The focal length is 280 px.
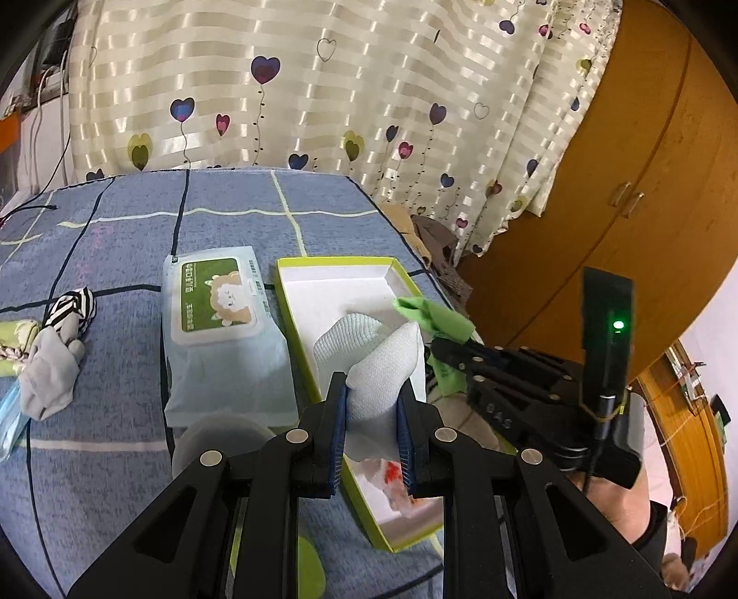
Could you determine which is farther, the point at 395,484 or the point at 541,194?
the point at 541,194

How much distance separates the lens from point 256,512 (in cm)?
4.7

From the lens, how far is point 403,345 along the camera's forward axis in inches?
4.37

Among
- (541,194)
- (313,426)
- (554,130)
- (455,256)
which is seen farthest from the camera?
(455,256)

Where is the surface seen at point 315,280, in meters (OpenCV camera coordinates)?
(-0.059, -0.033, 0.321)

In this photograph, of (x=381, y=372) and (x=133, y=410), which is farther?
(x=133, y=410)

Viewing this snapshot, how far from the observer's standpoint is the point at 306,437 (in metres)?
0.08

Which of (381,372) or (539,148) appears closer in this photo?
(381,372)

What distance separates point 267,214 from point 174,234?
0.472 ft

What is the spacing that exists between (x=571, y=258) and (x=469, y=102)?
57.5 centimetres

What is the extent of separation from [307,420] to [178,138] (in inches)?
21.76

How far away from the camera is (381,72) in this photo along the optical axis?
1.476 ft

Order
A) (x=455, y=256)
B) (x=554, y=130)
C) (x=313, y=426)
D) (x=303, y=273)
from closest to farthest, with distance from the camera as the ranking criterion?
(x=313, y=426), (x=303, y=273), (x=554, y=130), (x=455, y=256)

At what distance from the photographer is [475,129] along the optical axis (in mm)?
654

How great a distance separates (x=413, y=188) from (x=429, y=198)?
0.08m

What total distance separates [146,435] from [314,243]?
0.995 ft

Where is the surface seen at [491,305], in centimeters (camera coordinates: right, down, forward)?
(48.6, -1.6, 103.3)

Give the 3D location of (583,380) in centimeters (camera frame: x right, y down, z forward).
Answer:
(10.7, 3.5, 10.7)

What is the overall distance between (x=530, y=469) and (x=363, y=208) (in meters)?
0.48

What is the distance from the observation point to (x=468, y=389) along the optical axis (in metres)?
0.16

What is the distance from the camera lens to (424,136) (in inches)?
26.47

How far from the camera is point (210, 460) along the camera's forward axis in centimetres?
6.2

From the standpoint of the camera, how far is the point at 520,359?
7.36 inches
